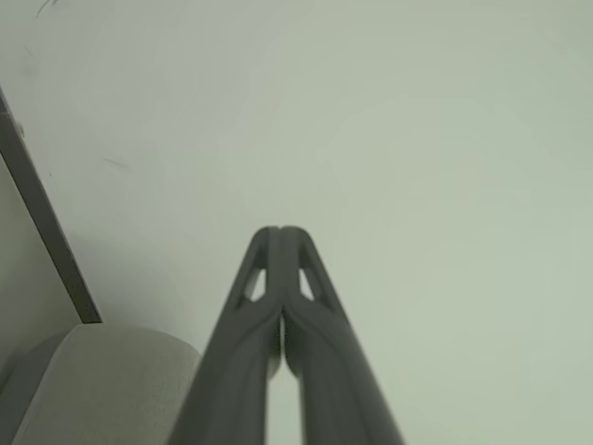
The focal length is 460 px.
### How far is the spot at [324, 230] from me, looking through this camera, in centimetres?
The estimated depth of the spot at [324, 230] from the camera is 81.4 cm.

### Please tell me the depth of the spot at [169, 212] as seen from the camera. Use centimetres.
Measured from the camera, the spot at [169, 212] is 80.8 cm away.

### Estimate the camera's range to the spot at [173, 178]. Use centimetres.
Measured from the camera, the spot at [173, 178] is 79.6 cm away.

### Which one's nearer, the spot at [182, 16] or the spot at [296, 203]?
Of the spot at [182, 16] and the spot at [296, 203], the lower depth value goes to the spot at [182, 16].

### What's the z-distance of the spot at [237, 80] from the camera, in centimetres?
By my estimate, the spot at [237, 80] is 69.5 cm from the camera.

### What's the distance between the spot at [173, 178] and the spot at [324, 230], in centimetres?
The spot at [173, 178] and the spot at [324, 230] sit about 28.0 cm from each other.

